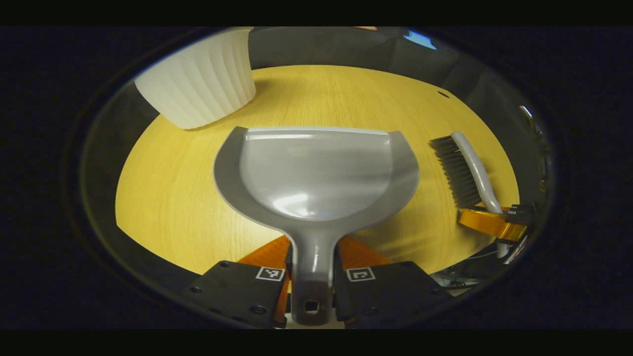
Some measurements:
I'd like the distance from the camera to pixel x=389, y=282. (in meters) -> That's 0.057 m.
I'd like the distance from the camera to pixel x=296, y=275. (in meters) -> That's 0.090 m.
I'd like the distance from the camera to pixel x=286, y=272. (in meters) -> That's 0.075 m.
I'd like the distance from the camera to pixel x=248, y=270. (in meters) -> That's 0.069 m.
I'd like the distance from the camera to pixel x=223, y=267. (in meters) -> That's 0.068 m.
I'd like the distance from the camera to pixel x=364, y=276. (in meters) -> That's 0.066 m.
